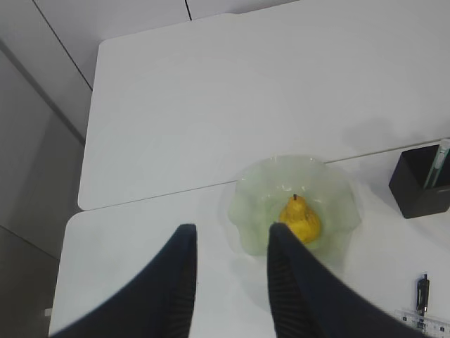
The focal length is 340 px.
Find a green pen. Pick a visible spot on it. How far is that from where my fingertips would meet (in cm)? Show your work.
Where the fingertips would meet: at (231, 249), depth ≈ 12.0 cm
Green pen: at (444, 144), depth ≈ 54.9 cm
Forward = object depth − fingertip depth = 54.9 − 12.0 = 42.9 cm
Right of the fingertips ≈ 34.3 cm
Down from the fingertips ≈ -5.3 cm
Total distance = √(forward² + right² + down²) = √(42.9² + 34.3² + (-5.3)²) = 55.2 cm
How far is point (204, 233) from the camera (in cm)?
65.6
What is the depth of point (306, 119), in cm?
77.4
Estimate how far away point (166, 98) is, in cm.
89.3
